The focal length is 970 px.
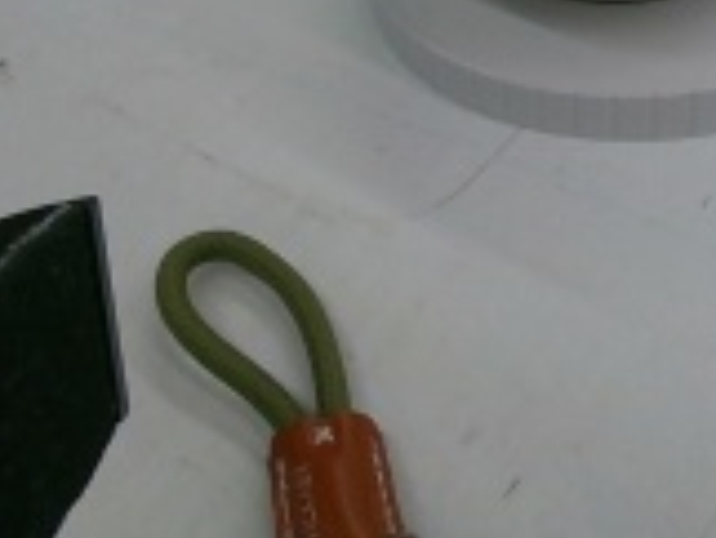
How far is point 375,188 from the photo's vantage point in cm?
25.5

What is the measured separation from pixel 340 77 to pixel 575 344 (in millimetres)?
118

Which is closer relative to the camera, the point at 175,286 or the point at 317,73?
the point at 175,286

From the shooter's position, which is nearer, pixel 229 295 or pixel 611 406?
pixel 611 406

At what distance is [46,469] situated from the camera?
0.270ft

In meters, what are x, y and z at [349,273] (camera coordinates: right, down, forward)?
(-0.001, 0.001, 0.239)

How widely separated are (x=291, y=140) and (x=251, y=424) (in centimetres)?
8.9

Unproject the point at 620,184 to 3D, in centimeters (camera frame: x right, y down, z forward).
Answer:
(6.7, -2.1, 23.9)

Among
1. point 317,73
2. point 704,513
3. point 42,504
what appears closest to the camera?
point 42,504

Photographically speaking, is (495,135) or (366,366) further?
(495,135)

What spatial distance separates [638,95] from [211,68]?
0.438ft

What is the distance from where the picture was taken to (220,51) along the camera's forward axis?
30.7cm

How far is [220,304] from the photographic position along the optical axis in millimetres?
241

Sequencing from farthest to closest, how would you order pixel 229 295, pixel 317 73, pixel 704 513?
pixel 317 73, pixel 229 295, pixel 704 513

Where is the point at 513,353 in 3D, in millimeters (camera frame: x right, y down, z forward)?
(35, 19, 215)

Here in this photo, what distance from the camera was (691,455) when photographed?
0.627 feet

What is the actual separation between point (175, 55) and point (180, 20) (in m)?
0.019

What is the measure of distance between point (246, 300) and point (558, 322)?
75 millimetres

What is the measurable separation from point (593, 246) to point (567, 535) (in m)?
0.072

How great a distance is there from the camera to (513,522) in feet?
0.627

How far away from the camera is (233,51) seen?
306 millimetres

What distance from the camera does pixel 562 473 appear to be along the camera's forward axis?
0.640ft

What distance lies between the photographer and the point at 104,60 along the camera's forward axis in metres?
0.315
